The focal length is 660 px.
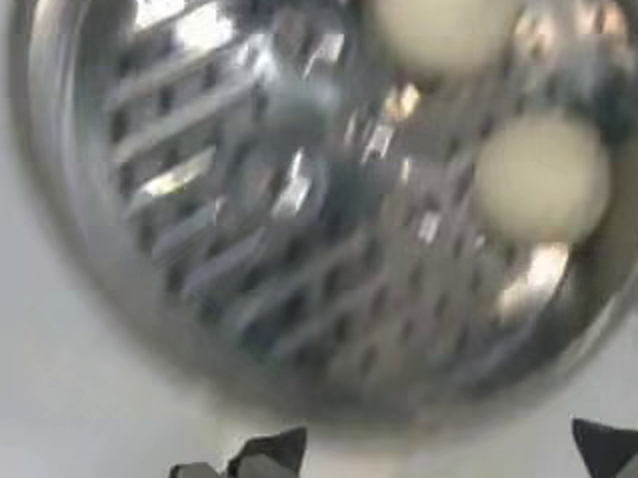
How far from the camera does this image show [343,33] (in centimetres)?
35.0

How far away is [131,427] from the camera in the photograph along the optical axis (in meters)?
0.458

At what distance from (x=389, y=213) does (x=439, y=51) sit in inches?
3.33

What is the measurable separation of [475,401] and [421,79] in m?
0.164

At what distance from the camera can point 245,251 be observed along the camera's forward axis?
33.8cm

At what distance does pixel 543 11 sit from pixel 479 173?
99mm

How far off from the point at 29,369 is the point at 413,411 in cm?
27.1

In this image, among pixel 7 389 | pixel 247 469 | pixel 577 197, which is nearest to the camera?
pixel 247 469

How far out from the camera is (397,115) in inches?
13.69

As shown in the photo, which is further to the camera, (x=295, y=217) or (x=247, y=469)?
(x=295, y=217)

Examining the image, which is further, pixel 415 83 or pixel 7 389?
pixel 7 389

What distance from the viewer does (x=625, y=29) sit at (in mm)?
331

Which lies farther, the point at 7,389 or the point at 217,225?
the point at 7,389

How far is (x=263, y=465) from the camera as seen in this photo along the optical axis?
0.585 ft

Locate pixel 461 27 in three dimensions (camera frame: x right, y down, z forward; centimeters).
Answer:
(6.7, -10.0, 31.1)

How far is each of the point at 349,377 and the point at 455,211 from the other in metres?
0.103

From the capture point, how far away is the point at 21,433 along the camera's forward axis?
1.472ft

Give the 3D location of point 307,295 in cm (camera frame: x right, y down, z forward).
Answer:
(-0.5, 2.9, 34.3)

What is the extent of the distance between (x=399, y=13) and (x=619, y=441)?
0.725ft

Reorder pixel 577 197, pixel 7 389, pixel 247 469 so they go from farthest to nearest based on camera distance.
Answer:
pixel 7 389, pixel 577 197, pixel 247 469

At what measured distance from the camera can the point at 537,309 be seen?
1.091 feet

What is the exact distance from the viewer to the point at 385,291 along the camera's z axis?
34.7 centimetres

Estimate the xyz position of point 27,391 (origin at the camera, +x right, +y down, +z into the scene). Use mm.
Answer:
(-188, 100, 452)
